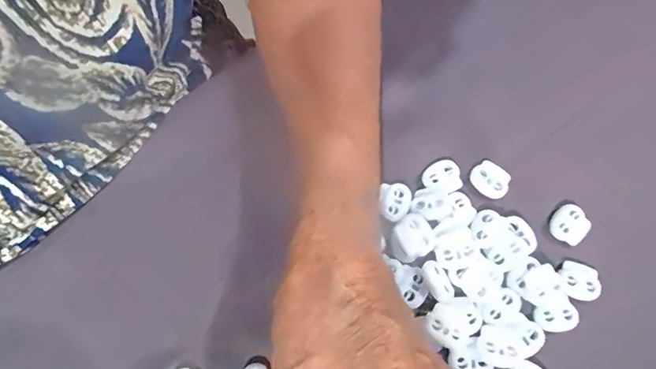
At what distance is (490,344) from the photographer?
228 millimetres

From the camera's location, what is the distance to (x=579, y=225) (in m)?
0.258

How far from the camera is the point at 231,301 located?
0.244 metres

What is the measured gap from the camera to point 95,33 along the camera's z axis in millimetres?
187

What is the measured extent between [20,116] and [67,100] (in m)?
0.019

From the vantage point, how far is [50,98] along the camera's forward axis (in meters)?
0.191

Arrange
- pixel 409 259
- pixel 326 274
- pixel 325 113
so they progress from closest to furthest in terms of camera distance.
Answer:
pixel 326 274 → pixel 325 113 → pixel 409 259

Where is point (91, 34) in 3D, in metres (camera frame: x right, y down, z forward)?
(-0.094, -0.060, 0.186)

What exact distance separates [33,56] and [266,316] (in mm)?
154

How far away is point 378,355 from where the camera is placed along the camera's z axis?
0.171m

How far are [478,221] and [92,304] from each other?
0.209 m

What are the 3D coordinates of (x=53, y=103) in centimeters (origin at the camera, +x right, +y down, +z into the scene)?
(-11.4, -3.4, 19.4)

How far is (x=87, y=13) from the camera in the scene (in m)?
0.180

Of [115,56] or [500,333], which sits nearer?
[115,56]

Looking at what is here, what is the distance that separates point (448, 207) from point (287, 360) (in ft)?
0.405

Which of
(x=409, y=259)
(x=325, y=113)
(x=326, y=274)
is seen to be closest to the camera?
(x=326, y=274)

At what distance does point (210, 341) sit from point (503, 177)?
0.181m

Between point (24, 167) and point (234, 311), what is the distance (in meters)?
0.121

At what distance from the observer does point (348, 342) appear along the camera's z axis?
174 millimetres

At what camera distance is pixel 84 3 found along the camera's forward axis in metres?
0.177

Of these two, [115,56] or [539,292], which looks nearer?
[115,56]

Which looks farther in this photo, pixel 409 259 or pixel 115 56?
pixel 409 259

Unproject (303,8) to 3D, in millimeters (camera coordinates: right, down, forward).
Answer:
(-13, -94, 249)
